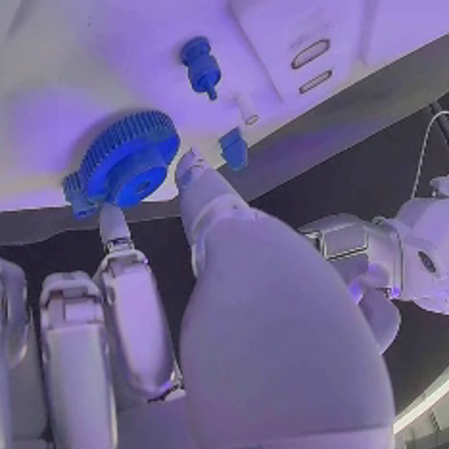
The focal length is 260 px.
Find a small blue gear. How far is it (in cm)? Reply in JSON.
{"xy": [131, 160], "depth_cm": 13.5}
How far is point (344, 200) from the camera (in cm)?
61.0
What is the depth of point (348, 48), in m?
0.129
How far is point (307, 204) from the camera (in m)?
0.656
